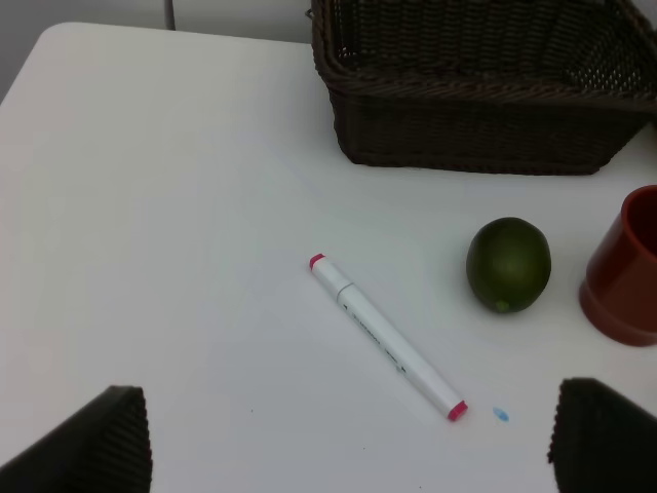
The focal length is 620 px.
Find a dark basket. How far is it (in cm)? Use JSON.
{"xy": [472, 92], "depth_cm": 45.9}
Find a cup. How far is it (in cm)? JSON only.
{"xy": [626, 271], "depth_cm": 41.2}
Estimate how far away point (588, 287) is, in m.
0.467
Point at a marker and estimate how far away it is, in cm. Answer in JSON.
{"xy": [385, 337], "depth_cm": 44.2}
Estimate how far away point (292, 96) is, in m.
0.621
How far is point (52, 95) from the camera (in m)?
0.578
